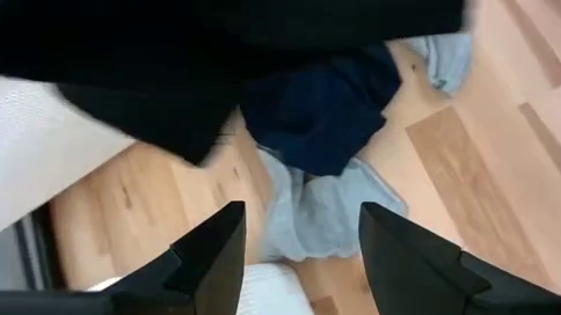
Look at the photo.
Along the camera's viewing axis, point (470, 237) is 33cm out.
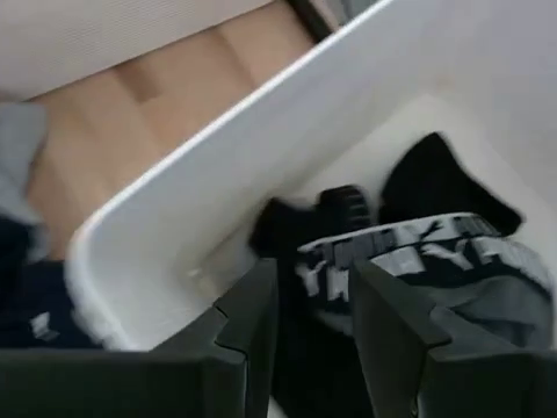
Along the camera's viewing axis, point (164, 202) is 16cm out.
